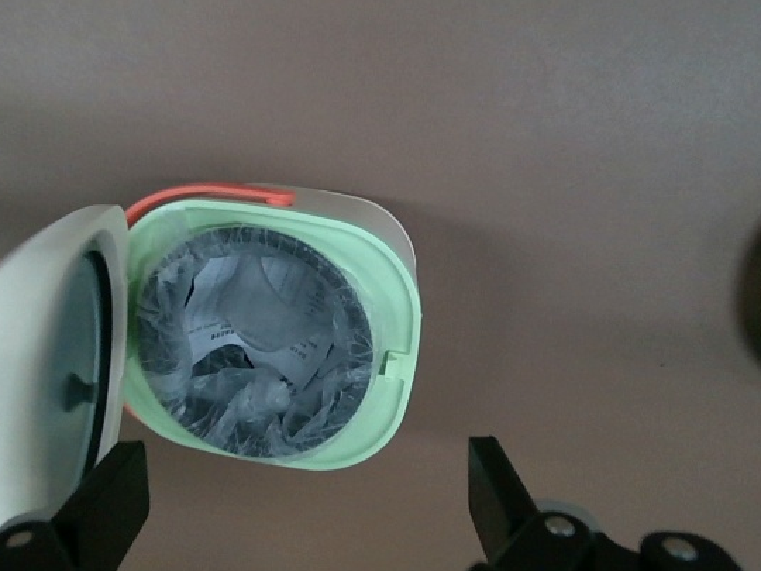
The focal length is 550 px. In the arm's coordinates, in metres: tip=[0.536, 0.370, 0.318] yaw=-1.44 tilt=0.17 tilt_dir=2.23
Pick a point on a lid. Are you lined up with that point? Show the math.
Lid: pixel (10, 388)
Going straight down, the gripper lands at: (371, 283)
Gap right in the picture ≈ -0.132 m
Gap up in the picture ≈ -0.014 m
Picture right, in the arm's axes = (cos(yaw), sin(yaw)) = (cos(-1.44), sin(-1.44)) = (0.130, -0.991)
Picture up, in the arm's axes = (-sin(yaw), cos(yaw)) = (0.991, 0.130)
Move = gap right × picture right + gap up × picture up = -0.132 × (0.130, -0.991) + (-0.014) × (0.991, 0.130) = (-0.031, 0.129) m
New position = tip + move = (0.536, 0.370) + (-0.031, 0.129) = (0.505, 0.499) m
Distance to move = √((-0.031)² + 0.129²) = 0.133 m
Lined up (within 0.02 m)? 0.133 ≥ 0.02, so no
